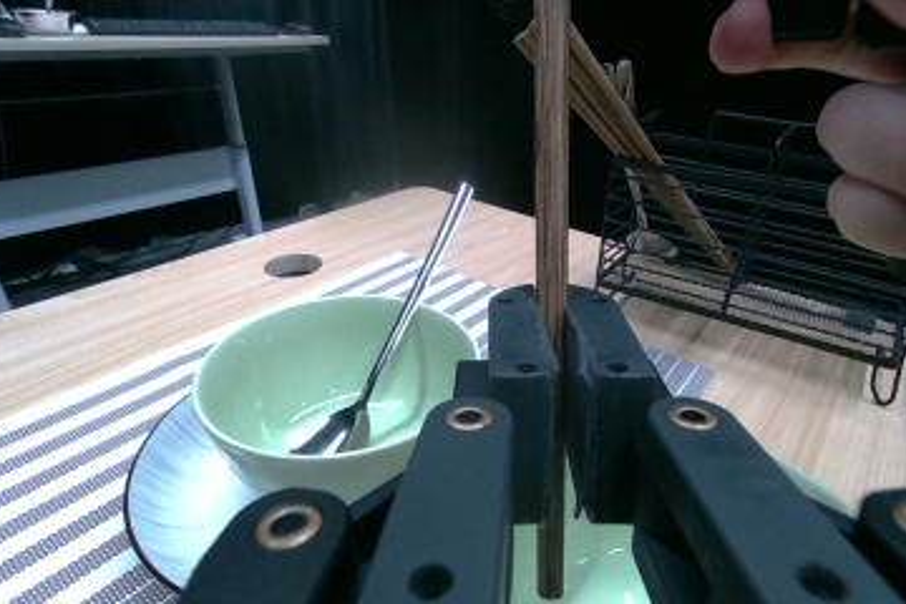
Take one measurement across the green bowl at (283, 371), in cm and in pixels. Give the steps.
True span ~ 12.1 cm
Edges: (229, 460), (446, 315)
Span in pixels = sqrt((446 - 229)**2 + (460 - 315)**2) = 261 px
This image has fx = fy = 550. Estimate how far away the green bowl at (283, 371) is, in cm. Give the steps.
Distance = focal length * true span / span in pixels = 550 * 12.1 / 261 = 25.5 cm
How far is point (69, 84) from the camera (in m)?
1.559
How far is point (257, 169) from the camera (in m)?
2.134
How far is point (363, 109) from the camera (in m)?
2.374
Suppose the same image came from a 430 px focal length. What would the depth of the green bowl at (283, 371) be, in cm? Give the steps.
Distance = focal length * true span / span in pixels = 430 * 12.1 / 261 = 19.9 cm
